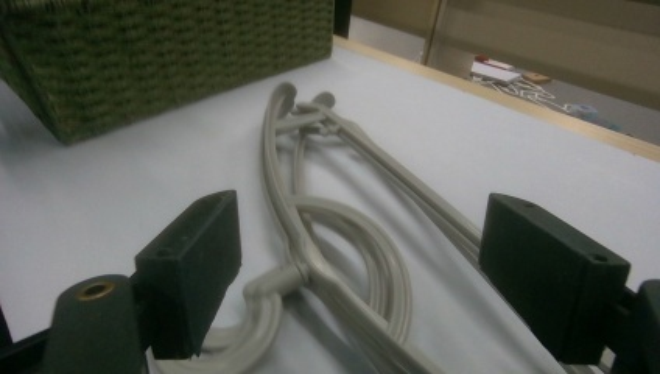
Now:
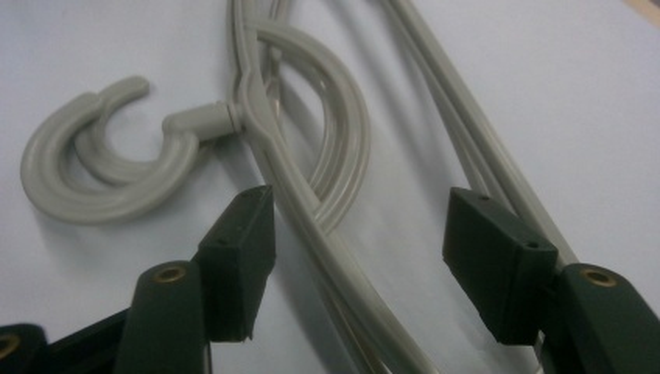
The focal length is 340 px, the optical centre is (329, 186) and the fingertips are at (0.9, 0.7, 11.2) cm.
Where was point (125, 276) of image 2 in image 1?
out of view
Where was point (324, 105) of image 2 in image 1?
[358, 247]
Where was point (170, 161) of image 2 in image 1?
[265, 320]
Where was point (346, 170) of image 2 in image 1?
[398, 291]
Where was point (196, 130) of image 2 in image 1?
[278, 289]
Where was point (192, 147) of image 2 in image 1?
[278, 304]
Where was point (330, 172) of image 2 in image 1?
[382, 298]
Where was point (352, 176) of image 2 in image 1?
[404, 295]
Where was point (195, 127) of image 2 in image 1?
[276, 287]
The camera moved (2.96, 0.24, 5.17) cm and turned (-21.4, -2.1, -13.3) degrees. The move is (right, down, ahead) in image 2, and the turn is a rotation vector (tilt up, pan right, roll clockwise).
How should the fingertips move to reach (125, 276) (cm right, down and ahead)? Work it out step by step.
Same point in image 1: out of view, so can't triangulate
Depth by eye: about 13.6 cm
Right of the camera = (x - centre x) * depth / focal length = (125 - 329) * 13.6 / 340 = -8.2 cm
Down from the camera = (y - centre y) * depth / focal length = (276 - 186) * 13.6 / 340 = 3.6 cm
From the fingertips = (right, down, depth) - fingertips = (-8.2, 3.6, 13.6) - (0.9, 0.7, 11.2) = (-9.1, 2.9, 2.4) cm
Between the fingers? no
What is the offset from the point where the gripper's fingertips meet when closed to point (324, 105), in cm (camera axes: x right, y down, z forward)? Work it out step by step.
Same point in image 1: (358, 247)
Lens distortion: small
Corrected for the turn = (358, 247) rotated by (21.4, 2.1, 13.3) degrees = (371, 126)
Parallax in x = 371 - 324 = 47 px
Pixels from centre = 371 - 329 = 42 px
Depth = (focal length * move right - pixels from centre * move ahead) / parallax = (340 * 2.96 - 42 * 5.17) / 47 = (1006.4 - 217.14) / 47 = 789.26 / 47 = 16.8 cm
Right of the camera = (x - centre x) * depth / focal length = (324 - 329) * 16.8 / 340 = -0.2 cm
Down from the camera = (y - centre y) * depth / focal length = (105 - 186) * 16.8 / 340 = -4.0 cm
From the fingertips = (right, down, depth) - fingertips = (-0.2, -4.0, 16.8) - (0.9, 0.7, 11.2) = (-1.1, -4.7, 5.6) cm
Between the fingers? no
